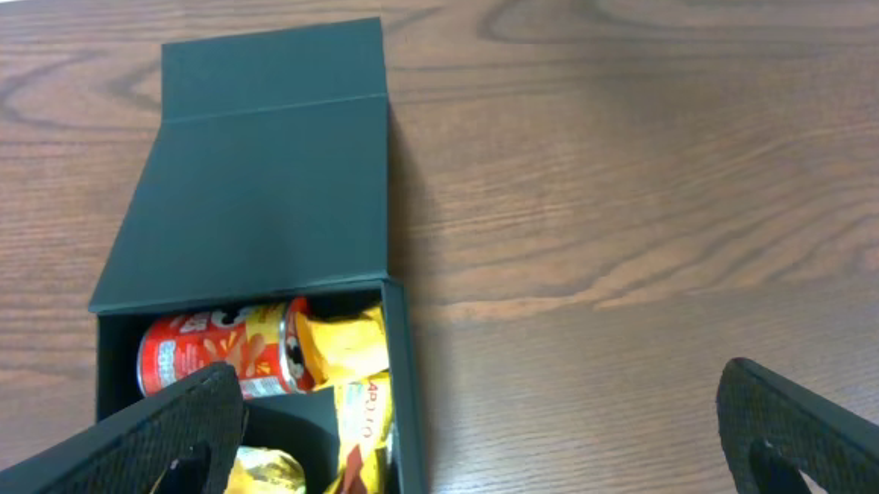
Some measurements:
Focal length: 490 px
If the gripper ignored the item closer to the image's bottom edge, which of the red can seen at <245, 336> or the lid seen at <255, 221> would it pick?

the lid

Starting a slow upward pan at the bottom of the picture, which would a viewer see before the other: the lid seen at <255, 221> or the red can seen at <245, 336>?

the red can

